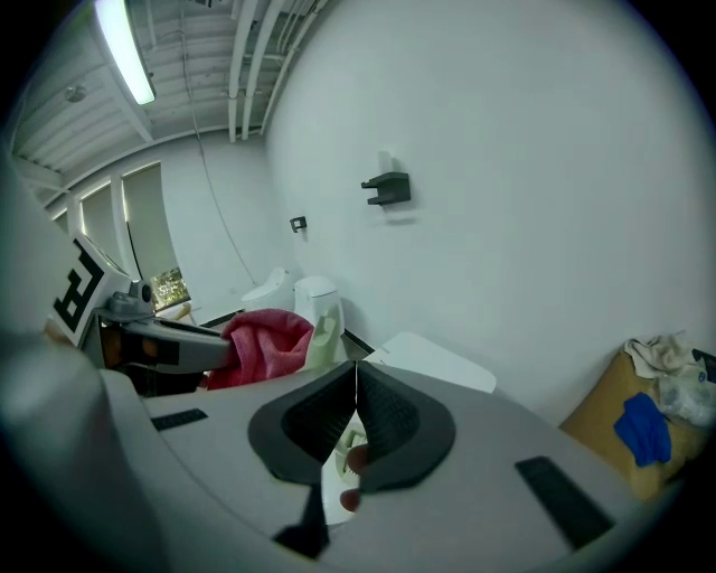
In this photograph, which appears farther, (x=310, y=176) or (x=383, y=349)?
(x=310, y=176)

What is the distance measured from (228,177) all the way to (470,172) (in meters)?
2.766

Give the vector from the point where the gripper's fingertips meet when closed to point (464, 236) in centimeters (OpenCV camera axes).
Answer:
(32.6, -20.1, 35.6)

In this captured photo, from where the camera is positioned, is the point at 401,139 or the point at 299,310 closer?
the point at 401,139

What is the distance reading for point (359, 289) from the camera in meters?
1.058

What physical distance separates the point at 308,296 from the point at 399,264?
564 mm

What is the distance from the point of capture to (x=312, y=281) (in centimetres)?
105.2

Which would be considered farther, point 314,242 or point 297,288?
point 314,242

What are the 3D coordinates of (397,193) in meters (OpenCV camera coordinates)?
(0.133, -0.333, 0.561)

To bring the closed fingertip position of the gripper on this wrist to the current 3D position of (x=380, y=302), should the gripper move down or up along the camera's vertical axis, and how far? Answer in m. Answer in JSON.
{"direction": "down", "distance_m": 0.046}

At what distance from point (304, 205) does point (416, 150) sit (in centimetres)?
110.4

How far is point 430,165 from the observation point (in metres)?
0.457

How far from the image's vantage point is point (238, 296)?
211.0cm

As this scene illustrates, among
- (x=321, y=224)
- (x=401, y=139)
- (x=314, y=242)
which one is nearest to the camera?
(x=401, y=139)

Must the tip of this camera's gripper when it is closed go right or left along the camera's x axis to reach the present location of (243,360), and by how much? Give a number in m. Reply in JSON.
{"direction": "left", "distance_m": 0.101}

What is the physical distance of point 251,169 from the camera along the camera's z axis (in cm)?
185.6

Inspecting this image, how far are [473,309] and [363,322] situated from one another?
782 millimetres

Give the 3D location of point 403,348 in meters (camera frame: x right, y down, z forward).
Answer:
(0.157, 0.238, 0.598)

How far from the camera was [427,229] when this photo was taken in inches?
22.01

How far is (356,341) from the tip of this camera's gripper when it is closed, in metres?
1.337

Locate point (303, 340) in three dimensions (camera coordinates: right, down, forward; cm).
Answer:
(-5.5, 5.4, 15.4)

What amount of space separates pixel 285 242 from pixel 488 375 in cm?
245.7

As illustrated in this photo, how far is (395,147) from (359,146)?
0.220m

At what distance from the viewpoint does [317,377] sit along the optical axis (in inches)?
3.39

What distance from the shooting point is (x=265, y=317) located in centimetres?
15.2

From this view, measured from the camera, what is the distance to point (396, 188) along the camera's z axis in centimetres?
56.4

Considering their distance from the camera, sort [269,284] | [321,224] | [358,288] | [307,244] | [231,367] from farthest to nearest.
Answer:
1. [269,284]
2. [307,244]
3. [321,224]
4. [358,288]
5. [231,367]
